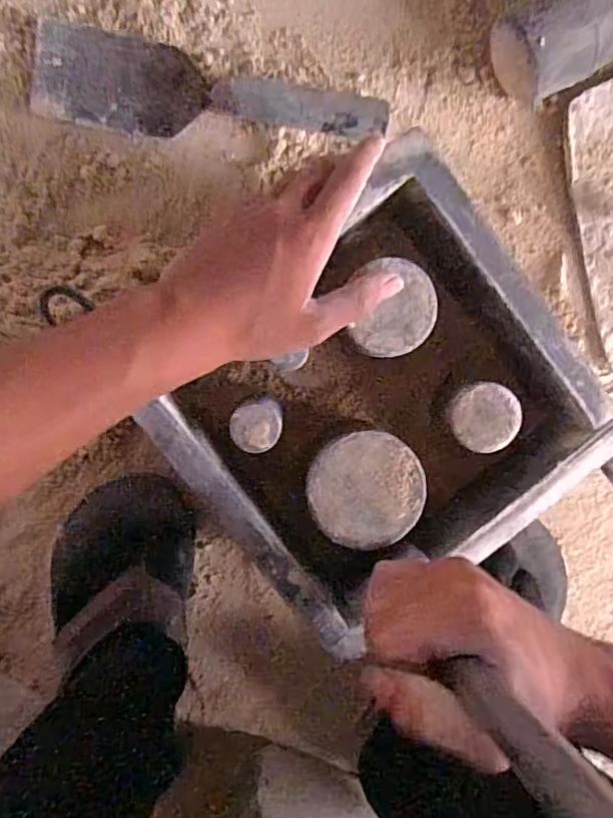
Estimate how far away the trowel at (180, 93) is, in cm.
42.6
